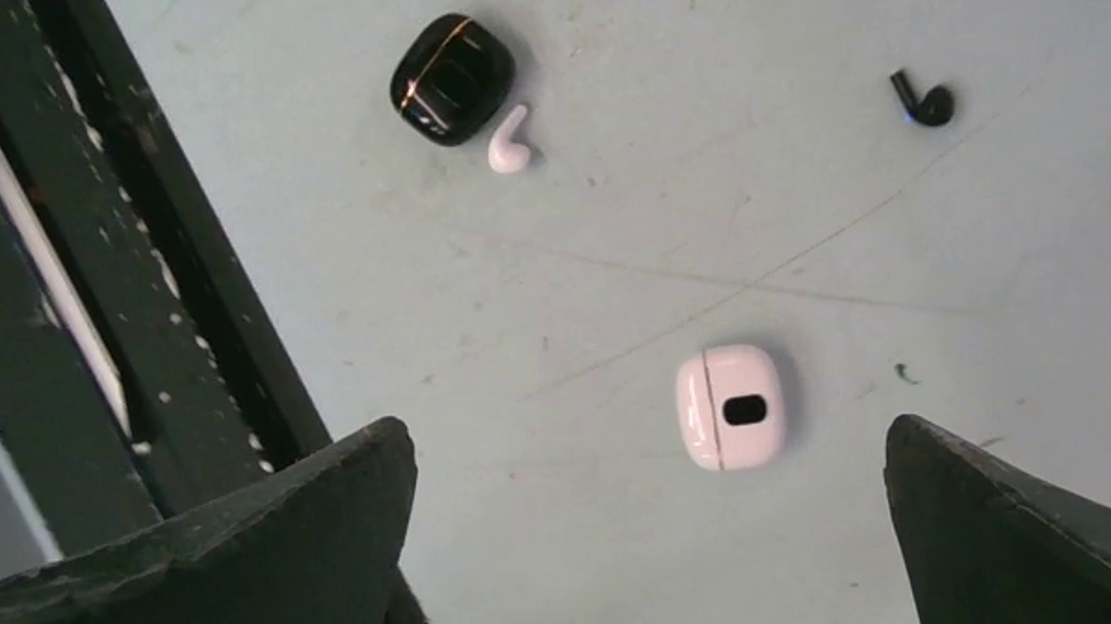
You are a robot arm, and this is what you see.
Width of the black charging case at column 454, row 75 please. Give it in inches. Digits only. 1.8
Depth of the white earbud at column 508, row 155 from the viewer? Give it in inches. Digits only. 13.9
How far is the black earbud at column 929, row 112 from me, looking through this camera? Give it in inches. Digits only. 13.3
